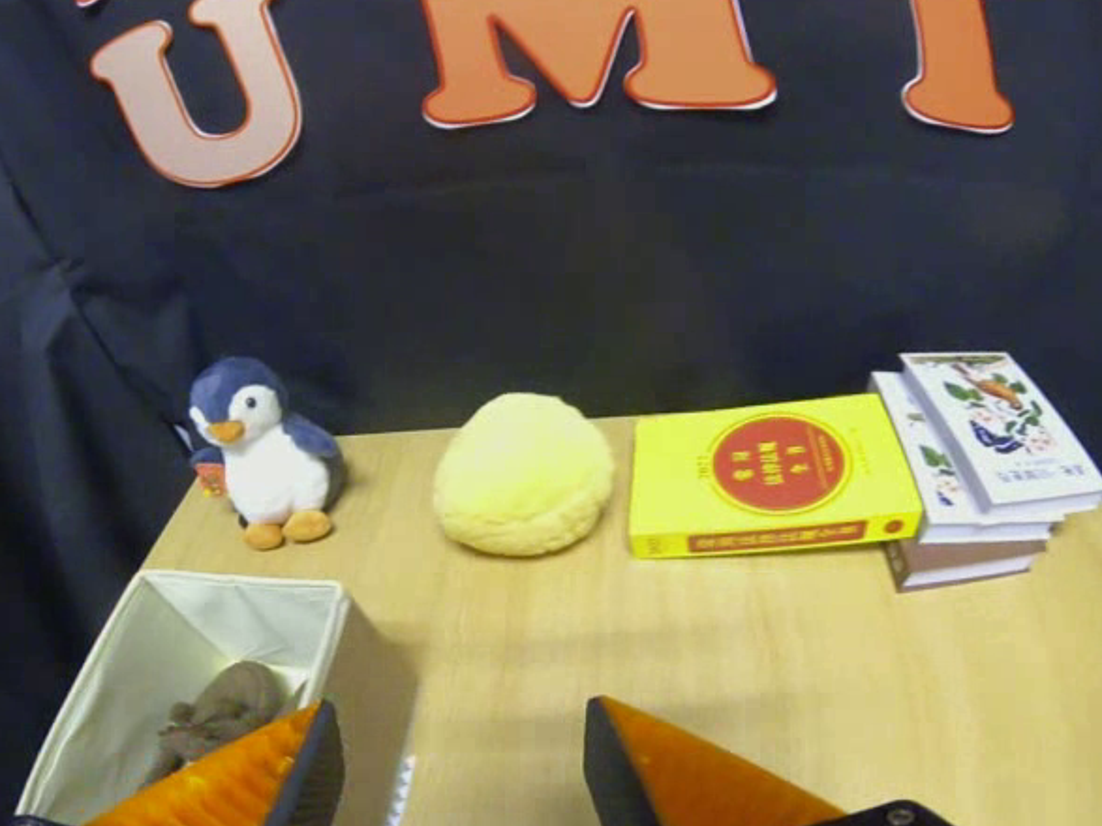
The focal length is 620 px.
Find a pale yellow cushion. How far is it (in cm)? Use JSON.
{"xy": [526, 474], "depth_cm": 51.2}
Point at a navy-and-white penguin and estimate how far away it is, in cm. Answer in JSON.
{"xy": [263, 453], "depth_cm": 61.8}
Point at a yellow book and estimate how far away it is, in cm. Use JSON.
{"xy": [770, 477], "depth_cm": 50.6}
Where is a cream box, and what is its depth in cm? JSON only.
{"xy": [126, 682], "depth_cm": 38.8}
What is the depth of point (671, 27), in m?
0.419
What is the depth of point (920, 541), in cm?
41.6
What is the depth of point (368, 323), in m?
0.801
